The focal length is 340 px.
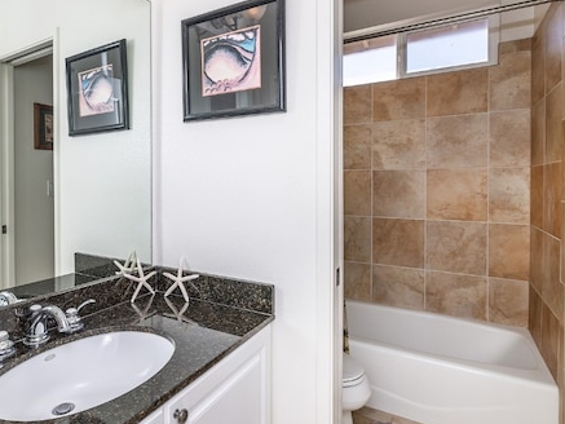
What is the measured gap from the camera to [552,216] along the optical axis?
1840mm

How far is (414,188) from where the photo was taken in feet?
8.31

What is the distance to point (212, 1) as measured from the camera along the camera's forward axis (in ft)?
4.25

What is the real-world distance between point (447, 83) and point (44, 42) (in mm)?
2348

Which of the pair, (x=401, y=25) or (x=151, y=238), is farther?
(x=401, y=25)

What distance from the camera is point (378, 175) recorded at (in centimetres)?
262

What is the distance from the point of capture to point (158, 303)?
134 cm

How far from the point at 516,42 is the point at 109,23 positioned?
2.36 meters

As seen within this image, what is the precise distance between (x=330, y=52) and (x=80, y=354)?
127 centimetres

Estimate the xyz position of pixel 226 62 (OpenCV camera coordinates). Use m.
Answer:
(-0.22, -0.58, 1.26)

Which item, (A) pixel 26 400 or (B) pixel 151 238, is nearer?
(A) pixel 26 400

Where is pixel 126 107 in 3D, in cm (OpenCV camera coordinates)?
(-68, -45, 136)

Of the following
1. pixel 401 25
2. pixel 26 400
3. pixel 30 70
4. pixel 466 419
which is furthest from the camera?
pixel 401 25

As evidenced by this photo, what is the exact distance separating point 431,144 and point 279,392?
1.91 meters

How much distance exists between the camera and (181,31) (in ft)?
4.43

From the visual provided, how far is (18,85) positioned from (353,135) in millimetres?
2188

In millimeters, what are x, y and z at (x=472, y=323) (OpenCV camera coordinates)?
(1190, 703, 2401)

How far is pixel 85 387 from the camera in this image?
1.00 metres

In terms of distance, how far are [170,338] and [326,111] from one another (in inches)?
35.1

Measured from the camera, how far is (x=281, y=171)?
1.24 m

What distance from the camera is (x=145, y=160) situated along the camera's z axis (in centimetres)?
142

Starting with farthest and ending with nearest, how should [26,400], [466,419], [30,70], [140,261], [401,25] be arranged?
[401,25], [466,419], [140,261], [30,70], [26,400]

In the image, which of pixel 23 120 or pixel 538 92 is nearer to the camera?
pixel 23 120
